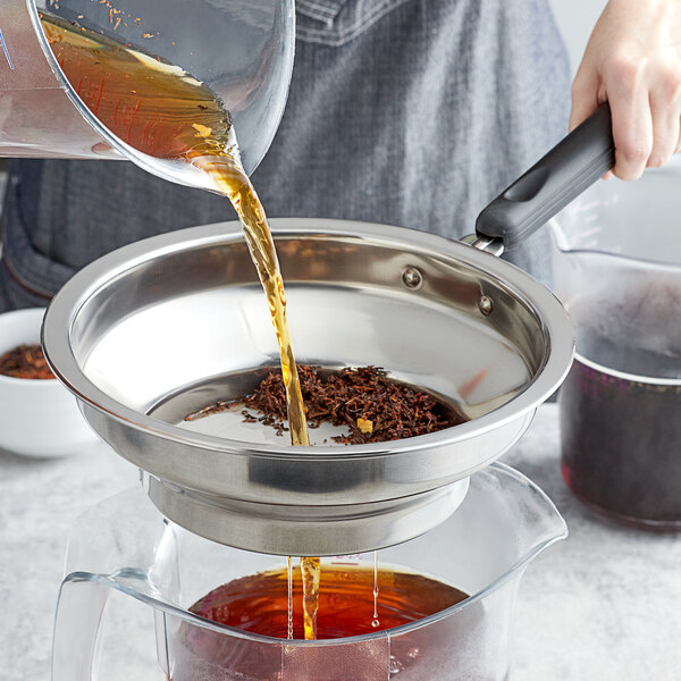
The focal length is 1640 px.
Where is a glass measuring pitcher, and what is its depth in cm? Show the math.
Pixel: (623, 346)
Edges: (620, 183), (630, 523)
Span in the image = √((630 - 620)² + (523 - 183)²) = 340 px
Physical span ≈ 17.9 cm
Distance = focal length × physical span / span in the image = 1640 × 17.9 / 340 = 86.3 cm
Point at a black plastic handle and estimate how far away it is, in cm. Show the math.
Pixel: (552, 182)
Edges: (487, 236), (611, 127)
Span in the image = √((611 - 487)² + (236 - 127)²) = 165 px
Physical span ≈ 8.1 cm
Distance = focal length × physical span / span in the image = 1640 × 8.1 / 165 = 80.5 cm
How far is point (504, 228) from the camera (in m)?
0.776
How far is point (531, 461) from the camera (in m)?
0.920
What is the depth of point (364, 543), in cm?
68.1
